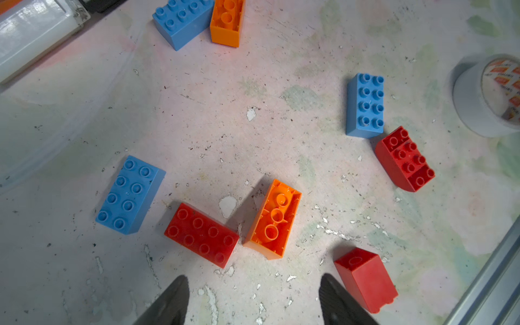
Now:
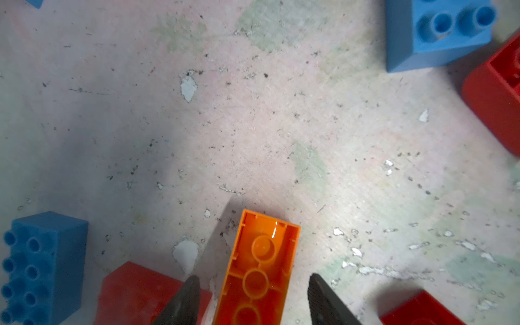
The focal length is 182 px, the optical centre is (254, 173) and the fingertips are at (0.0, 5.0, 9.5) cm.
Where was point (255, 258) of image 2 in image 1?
[278, 204]
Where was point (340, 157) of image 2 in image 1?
[321, 167]
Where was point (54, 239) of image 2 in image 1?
[155, 173]
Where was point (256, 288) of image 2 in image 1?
[277, 218]
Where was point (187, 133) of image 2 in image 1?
[244, 136]
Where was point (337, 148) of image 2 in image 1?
[321, 163]
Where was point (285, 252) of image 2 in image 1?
[293, 204]
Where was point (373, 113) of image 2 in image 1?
[338, 150]
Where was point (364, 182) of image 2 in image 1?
[331, 183]
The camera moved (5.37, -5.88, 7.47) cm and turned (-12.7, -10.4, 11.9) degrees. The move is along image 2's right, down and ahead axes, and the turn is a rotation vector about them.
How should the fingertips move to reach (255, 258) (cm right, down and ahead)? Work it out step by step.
In image 1: (278, 204)
Lens distortion: small
Corrected for the turn = (278, 204) rotated by (12.7, 10.4, -11.9) degrees = (314, 155)
Shift in y = 155 - 258 = -103 px
Pixels from centre = 155 - 173 = -18 px
Depth = (focal length · move down - pixels from centre · move ahead) / shift = (182 · (-5.88) - (-18) · 7.47) / (-103) = (-1070.16 - (-134.46)) / (-103) = -935.7 / (-103) = 9.1 cm
Right of the camera ≈ 0.1 cm
Down from the camera ≈ 4.0 cm
Offset = (right, down, depth) - fingertips = (0.1, 4.0, 9.1) - (0.0, 5.0, 9.5) = (0.1, -1.0, -0.4) cm
If I closed now, would that point be between the fingertips? maybe
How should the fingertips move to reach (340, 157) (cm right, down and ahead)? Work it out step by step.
In image 1: (321, 167)
Lens distortion: small
Corrected for the turn = (321, 167) rotated by (12.7, 10.4, -11.9) degrees = (358, 104)
Shift in y = 104 - 157 = -53 px
Pixels from centre = 104 - 173 = -69 px
Depth = (focal length · move down - pixels from centre · move ahead) / shift = (182 · (-5.88) - (-69) · 7.47) / (-53) = (-1070.16 - (-515.43)) / (-53) = -554.73 / (-53) = 10.5 cm
Right of the camera = (x - centre x) · depth / focal length = (340 - 254) · 10.5 / 182 = 5.0 cm
Down from the camera = (y - centre y) · depth / focal length = (157 - 173) · 10.5 / 182 = -0.9 cm
Offset = (right, down, depth) - fingertips = (5.0, -0.9, 10.5) - (0.0, 5.0, 9.5) = (5.0, -5.9, 1.0) cm
If I closed now, would that point be between the fingertips? no
